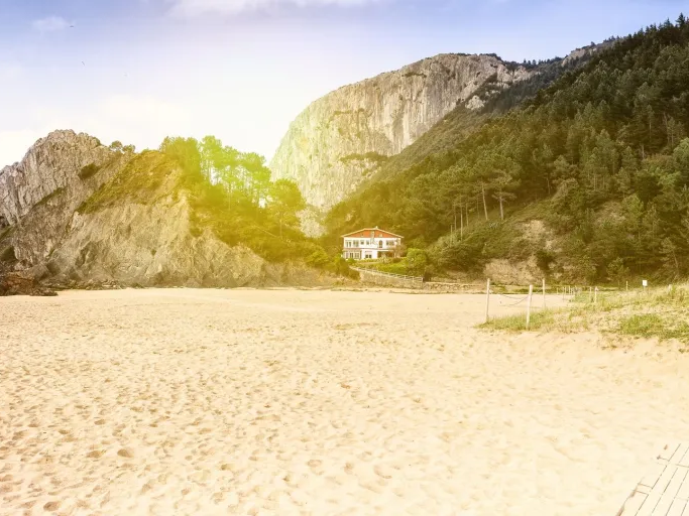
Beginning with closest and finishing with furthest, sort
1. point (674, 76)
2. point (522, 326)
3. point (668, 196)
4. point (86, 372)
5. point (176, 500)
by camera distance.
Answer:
point (176, 500)
point (86, 372)
point (522, 326)
point (668, 196)
point (674, 76)

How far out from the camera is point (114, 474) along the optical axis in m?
5.15

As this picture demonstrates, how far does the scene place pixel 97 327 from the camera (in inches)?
665

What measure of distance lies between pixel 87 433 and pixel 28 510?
7.17 feet

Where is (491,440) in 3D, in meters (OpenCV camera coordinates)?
(2.08, 2.58, 5.86)

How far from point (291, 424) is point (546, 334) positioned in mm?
8792

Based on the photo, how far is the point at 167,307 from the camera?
24402mm

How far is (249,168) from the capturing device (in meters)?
58.8

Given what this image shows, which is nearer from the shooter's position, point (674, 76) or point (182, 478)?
point (182, 478)

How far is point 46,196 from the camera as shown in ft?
238

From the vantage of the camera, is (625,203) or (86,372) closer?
(86,372)

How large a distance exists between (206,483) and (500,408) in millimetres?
4889

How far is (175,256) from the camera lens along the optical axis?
1896 inches

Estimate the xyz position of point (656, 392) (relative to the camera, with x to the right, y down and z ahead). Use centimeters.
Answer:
(575, 248, 757)

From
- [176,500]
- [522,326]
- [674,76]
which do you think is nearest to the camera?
[176,500]

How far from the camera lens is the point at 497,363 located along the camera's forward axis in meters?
10.4

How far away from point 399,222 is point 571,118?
37123 millimetres

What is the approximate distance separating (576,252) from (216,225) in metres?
44.3

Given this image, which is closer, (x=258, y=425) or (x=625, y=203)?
(x=258, y=425)

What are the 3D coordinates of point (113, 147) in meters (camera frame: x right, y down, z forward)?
(-38.59, -18.48, 71.54)

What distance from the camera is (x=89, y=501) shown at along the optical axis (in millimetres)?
4539

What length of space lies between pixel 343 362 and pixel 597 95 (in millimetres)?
87664

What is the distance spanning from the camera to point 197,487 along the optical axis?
4.80 meters
